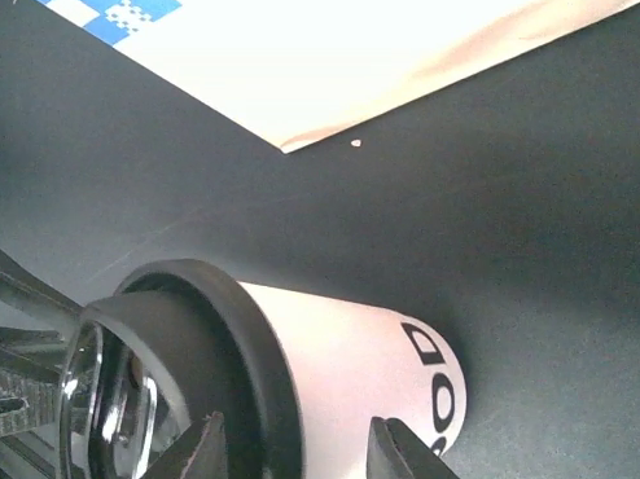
1. how much further is point [115, 92] than point [338, 448] from the cam
Use metres.
0.202 metres
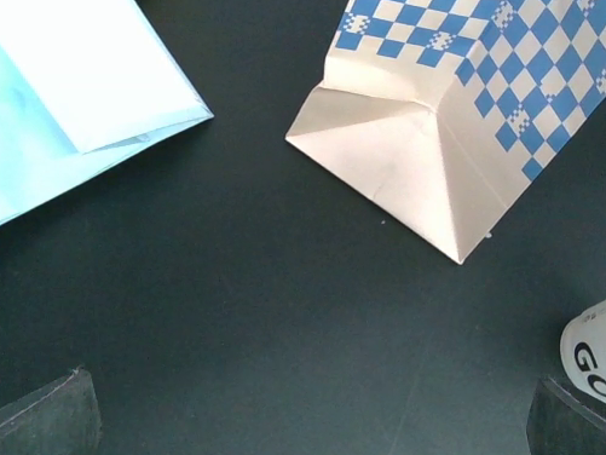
2. how much further is point [328, 6] than point [357, 220] from the cam
Use metres.
0.081 metres
